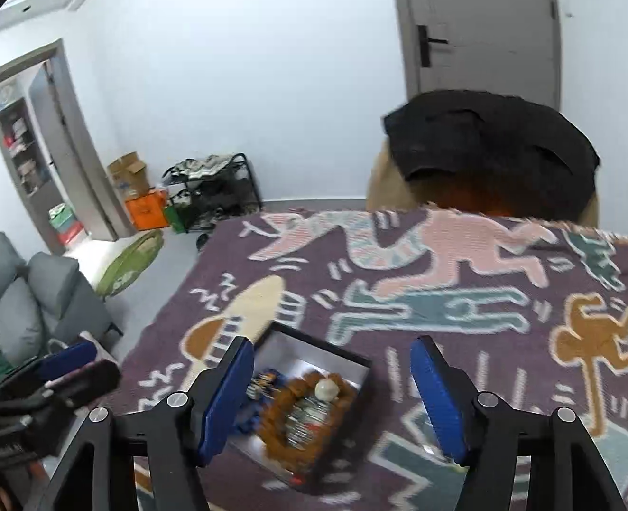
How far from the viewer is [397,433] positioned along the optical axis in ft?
0.686

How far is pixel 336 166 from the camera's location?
1.714 metres

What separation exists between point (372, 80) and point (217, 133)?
1.033m

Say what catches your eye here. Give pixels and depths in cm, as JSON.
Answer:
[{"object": "white bead", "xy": [327, 390], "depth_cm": 22.3}, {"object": "black square open-topped jewellery box", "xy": [354, 358], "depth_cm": 22.0}]

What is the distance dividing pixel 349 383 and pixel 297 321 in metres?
0.105

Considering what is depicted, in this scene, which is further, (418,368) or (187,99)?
(187,99)

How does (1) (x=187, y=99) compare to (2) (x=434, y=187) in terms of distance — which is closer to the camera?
(2) (x=434, y=187)

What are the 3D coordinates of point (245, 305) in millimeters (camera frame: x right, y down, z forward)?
(-88, 64, 367)

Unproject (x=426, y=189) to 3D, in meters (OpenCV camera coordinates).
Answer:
(0.219, -0.131, 0.537)

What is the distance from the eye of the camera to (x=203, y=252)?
46.6 centimetres

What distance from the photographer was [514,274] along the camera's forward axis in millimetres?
311

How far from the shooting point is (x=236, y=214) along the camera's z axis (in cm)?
184.9

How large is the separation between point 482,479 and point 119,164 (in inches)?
107.59

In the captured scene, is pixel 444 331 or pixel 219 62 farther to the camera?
pixel 219 62

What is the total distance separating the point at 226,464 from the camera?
0.209 m

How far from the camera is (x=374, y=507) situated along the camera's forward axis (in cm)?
16.2

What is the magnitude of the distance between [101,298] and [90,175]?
118.6cm

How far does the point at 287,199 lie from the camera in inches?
77.28
